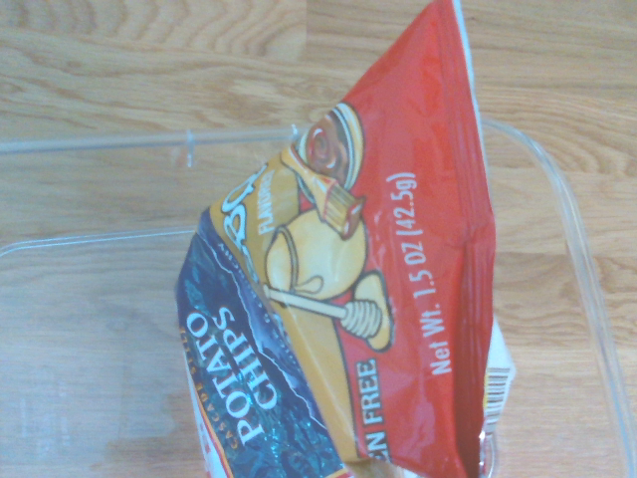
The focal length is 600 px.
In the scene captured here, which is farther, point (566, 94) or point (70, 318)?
point (566, 94)

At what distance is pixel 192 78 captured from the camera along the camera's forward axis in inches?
12.17

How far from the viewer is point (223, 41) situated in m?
0.318

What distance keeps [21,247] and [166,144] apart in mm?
81

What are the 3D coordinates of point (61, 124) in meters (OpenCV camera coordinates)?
(-0.122, -0.051, 0.288)

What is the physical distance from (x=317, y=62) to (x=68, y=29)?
0.126 m

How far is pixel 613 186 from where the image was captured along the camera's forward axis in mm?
356

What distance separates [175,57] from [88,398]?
170mm

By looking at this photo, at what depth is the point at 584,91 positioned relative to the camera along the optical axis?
370 mm

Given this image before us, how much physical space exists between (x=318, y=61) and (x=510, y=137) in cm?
11.8

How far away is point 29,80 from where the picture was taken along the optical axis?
11.40 inches

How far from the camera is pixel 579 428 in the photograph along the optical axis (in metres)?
0.318

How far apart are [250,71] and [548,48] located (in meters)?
0.187

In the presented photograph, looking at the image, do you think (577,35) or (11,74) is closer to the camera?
(11,74)

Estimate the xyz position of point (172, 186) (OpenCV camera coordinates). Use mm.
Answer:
(-71, -23, 293)

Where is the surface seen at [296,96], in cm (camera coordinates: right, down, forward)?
(-1.3, -7.3, 32.0)

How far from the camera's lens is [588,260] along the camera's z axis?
340mm

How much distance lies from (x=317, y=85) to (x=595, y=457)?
244 millimetres

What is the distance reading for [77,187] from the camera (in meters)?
0.282

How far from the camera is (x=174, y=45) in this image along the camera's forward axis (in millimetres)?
311

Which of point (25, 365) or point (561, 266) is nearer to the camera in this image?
point (25, 365)
